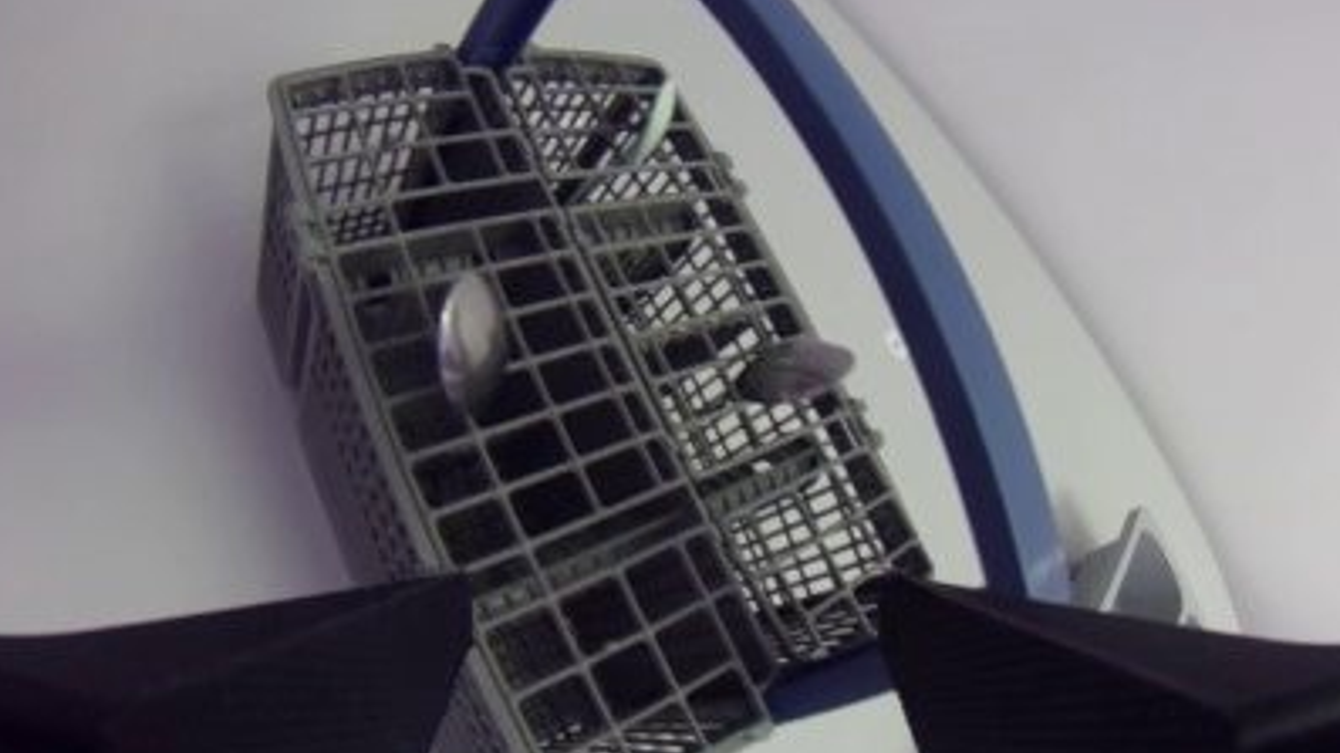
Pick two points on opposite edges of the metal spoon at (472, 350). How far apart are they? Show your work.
Actual size: about 3.6 cm
Edge pixels: (472, 275), (472, 417)
Apparent size = 417 - 275 = 142 px
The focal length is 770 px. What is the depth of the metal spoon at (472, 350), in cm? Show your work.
Depth = focal length * actual size / apparent size = 770 * 3.6 / 142 = 19.5 cm
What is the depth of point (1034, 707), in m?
0.07
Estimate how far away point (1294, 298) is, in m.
0.51
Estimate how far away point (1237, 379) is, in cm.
57.5
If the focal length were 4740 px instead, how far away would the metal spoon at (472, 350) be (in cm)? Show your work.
Depth = focal length * actual size / apparent size = 4740 * 3.6 / 142 = 120.2 cm
